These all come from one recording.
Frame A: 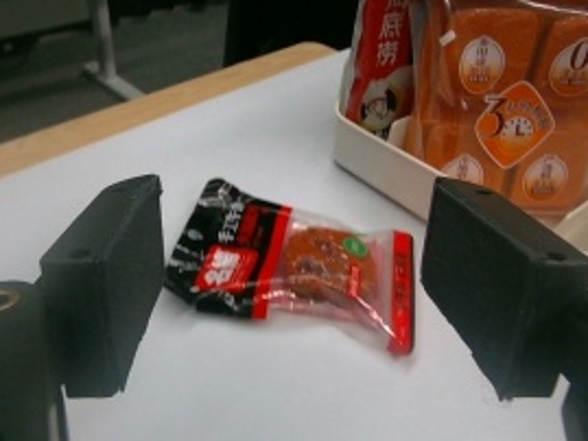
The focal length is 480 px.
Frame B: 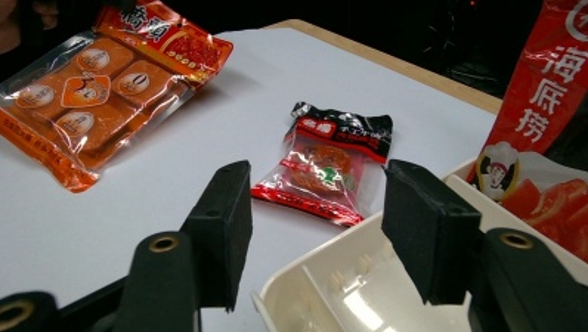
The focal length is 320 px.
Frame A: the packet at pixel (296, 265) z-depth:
11.8 inches
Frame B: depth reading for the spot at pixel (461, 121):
15.0 inches
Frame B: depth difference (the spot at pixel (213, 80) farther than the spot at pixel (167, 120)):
2.8 inches
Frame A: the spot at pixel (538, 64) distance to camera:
13.2 inches
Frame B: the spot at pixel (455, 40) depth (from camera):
70.8 inches
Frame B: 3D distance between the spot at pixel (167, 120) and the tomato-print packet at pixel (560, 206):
15.3 inches
